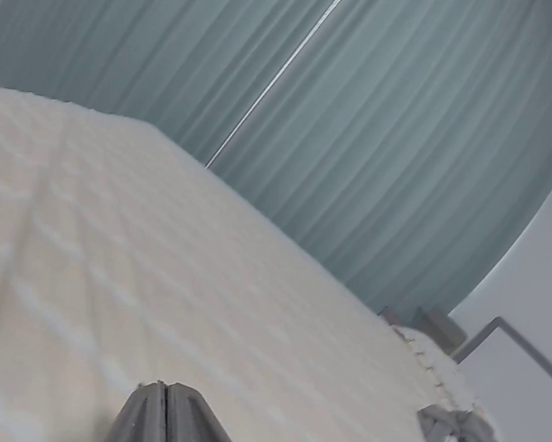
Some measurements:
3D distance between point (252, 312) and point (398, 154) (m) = 1.45
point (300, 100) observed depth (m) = 1.50
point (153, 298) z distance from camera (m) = 0.27
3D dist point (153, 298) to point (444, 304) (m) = 2.09
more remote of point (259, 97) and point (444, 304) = point (444, 304)
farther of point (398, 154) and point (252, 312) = point (398, 154)
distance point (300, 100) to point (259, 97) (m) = 0.20
